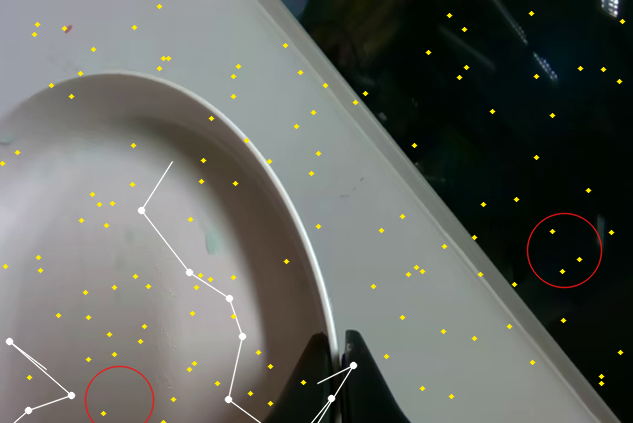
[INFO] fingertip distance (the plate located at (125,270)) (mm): 83
